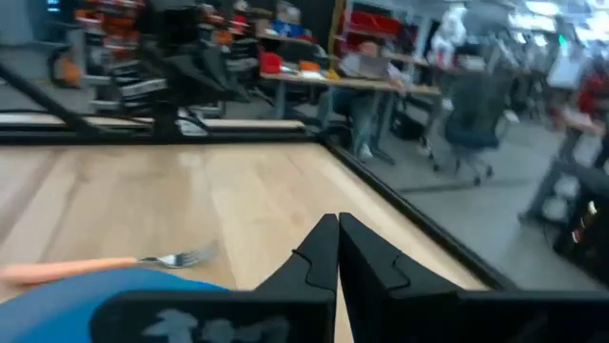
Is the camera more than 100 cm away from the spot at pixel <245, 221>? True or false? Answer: false
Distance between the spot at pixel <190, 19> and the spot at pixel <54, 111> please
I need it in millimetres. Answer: 390
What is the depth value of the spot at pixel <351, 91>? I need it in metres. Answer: 2.909
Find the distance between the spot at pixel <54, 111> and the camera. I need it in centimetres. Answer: 56.1
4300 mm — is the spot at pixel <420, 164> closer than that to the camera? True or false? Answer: true
